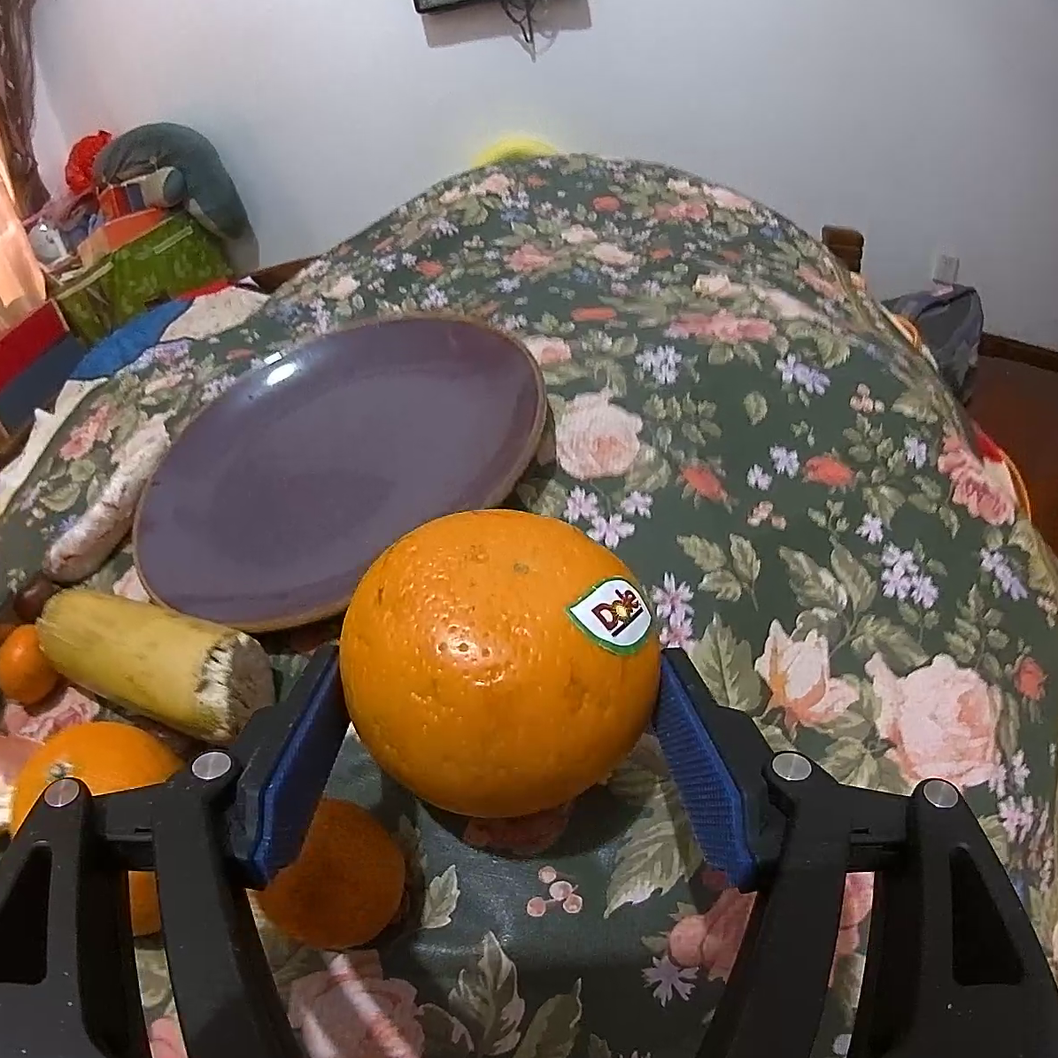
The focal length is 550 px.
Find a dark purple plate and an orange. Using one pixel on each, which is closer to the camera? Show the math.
Dark purple plate: pixel (362, 433), depth ≈ 24.0 cm
Orange: pixel (500, 653), depth ≈ 8.6 cm
Comparison: 8.6 < 24.0
Answer: orange
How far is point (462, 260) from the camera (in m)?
0.446
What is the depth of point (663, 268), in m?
0.363
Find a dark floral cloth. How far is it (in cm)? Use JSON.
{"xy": [814, 521], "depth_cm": 17.9}
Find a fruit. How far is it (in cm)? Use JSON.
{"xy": [343, 889], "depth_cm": 9.1}
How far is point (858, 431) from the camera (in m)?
0.211
